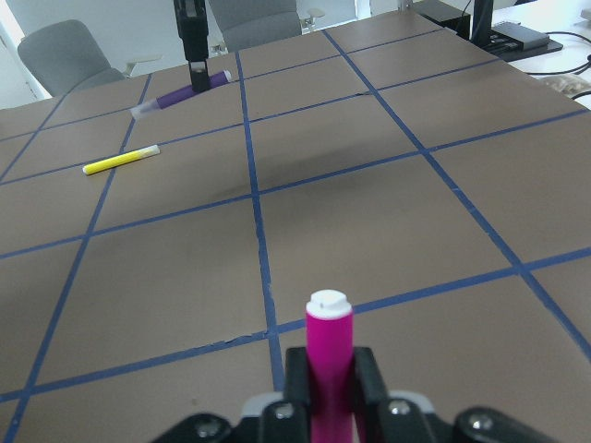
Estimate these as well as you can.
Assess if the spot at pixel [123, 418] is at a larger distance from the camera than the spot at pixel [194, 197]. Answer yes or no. no
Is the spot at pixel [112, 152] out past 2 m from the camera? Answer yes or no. no
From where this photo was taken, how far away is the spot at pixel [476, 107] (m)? 0.646 m
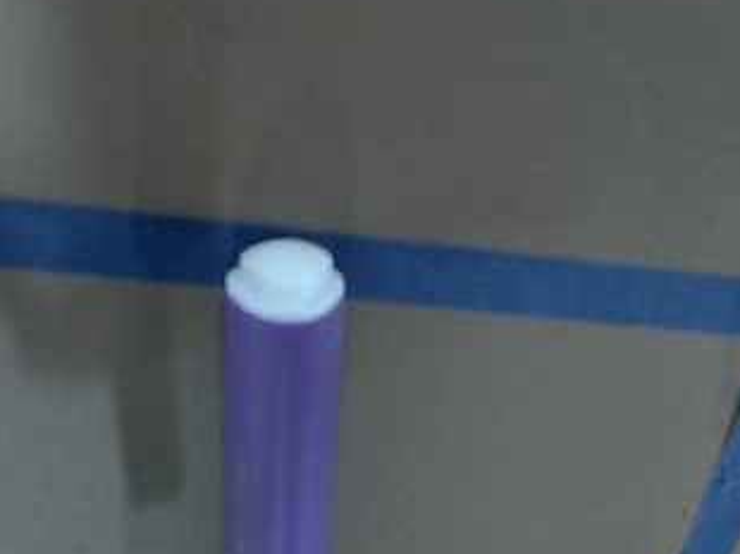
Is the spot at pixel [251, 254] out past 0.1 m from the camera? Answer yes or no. yes
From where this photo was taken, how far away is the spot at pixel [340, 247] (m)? 0.170 m
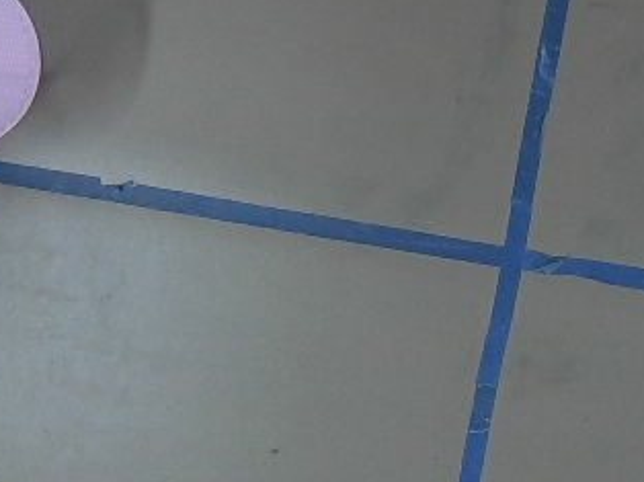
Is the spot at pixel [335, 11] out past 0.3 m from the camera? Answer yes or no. yes
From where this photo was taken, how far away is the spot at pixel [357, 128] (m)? 0.433 m
